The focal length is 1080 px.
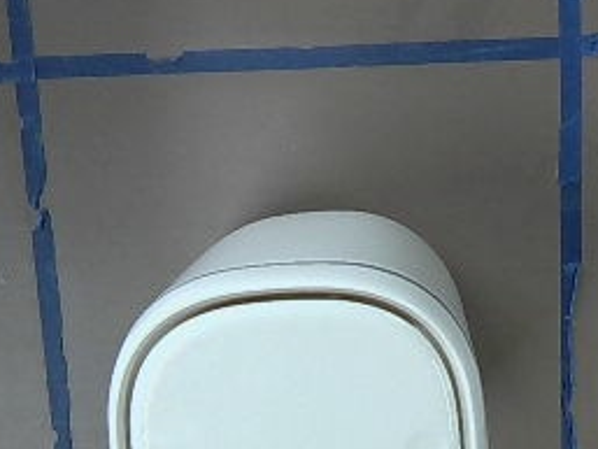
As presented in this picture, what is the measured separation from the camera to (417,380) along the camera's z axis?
369mm

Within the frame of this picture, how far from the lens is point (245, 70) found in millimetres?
486

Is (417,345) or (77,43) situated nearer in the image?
(417,345)

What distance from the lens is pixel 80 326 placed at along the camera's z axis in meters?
0.524

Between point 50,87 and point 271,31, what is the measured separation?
101mm

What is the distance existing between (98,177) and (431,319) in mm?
202

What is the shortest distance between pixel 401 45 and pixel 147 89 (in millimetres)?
115

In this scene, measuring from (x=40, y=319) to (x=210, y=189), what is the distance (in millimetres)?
102

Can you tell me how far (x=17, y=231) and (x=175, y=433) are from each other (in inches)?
6.73

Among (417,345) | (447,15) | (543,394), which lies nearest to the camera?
(417,345)

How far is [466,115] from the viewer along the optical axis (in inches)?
18.89

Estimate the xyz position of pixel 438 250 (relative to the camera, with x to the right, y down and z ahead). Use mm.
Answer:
(65, 12, 496)

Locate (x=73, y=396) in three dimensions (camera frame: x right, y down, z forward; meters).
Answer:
(-0.105, 0.081, 0.533)

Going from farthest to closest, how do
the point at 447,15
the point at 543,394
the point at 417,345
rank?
the point at 543,394
the point at 447,15
the point at 417,345

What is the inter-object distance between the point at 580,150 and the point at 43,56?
243 millimetres

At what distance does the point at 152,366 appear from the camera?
1.244 feet

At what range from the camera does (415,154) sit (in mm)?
487

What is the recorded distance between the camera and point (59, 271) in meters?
0.518

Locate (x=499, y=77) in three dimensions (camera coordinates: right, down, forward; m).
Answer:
(0.089, -0.066, 0.474)

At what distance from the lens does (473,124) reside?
0.481 m

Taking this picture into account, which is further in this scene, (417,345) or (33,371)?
(33,371)

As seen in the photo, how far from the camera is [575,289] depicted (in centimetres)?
49.3
